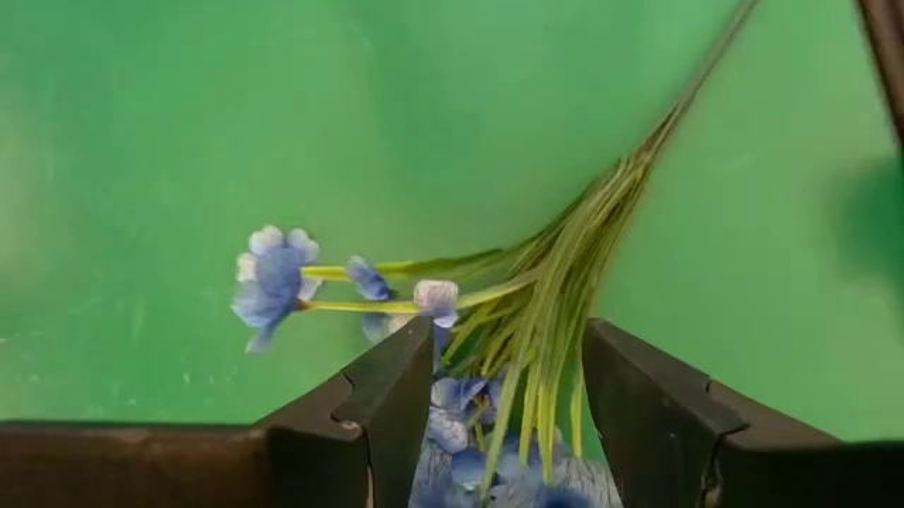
> So if I just push forward from here, do I pass within 36 millimetres of the stems at (544, 352)?
A) Yes B) No
B) No
> Would moving the gripper 100 millimetres in its pointing direction leave it still before the stems at (544, 352)?
A) Yes B) No
B) No
